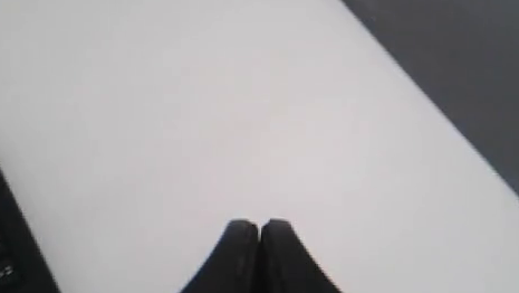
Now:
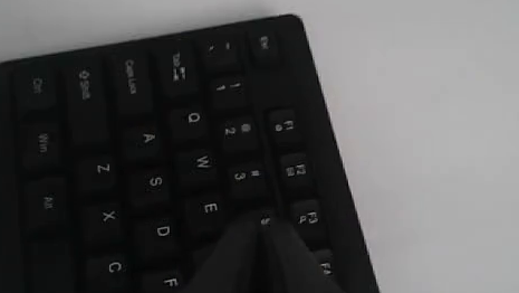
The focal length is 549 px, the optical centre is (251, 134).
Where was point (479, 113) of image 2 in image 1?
[110, 145]
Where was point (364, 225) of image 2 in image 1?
[42, 236]
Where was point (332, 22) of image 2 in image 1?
[0, 112]
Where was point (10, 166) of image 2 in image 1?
out of view
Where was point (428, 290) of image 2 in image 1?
[91, 263]
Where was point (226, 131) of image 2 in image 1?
out of view
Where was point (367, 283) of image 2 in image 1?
[39, 269]
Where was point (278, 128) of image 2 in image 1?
out of view
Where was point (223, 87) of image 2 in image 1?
out of view
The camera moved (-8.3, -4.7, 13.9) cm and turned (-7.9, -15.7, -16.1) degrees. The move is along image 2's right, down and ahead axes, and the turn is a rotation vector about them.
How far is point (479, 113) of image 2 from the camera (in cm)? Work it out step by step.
Same point in image 1: (110, 145)
Lens distortion: small
Corrected for the turn = (110, 145) rotated by (7.9, 15.7, 16.1) degrees = (274, 52)
Shift in x = 274 - 479 = -205 px
Pixels from centre = 274 - 251 = 23 px
Depth = (focal length × move right - pixels from centre × move ahead) / shift = (549 × (-8.3) - 23 × 13.9) / (-205) = (-4556.7 - 319.7) / (-205) = -4876.4 / (-205) = 23.8 cm
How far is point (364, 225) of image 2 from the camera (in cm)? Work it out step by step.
Same point in image 1: (42, 236)
Lens distortion: small
Corrected for the turn = (42, 236) rotated by (7.9, 15.7, 16.1) degrees = (193, 119)
Shift in x = 193 - 364 = -171 px
Pixels from centre = 193 - 251 = -58 px
Depth = (focal length × move right - pixels from centre × move ahead) / shift = (549 × (-8.3) - (-58) × 13.9) / (-171) = (-4556.7 - (-806.2)) / (-171) = -3750.5 / (-171) = 21.9 cm
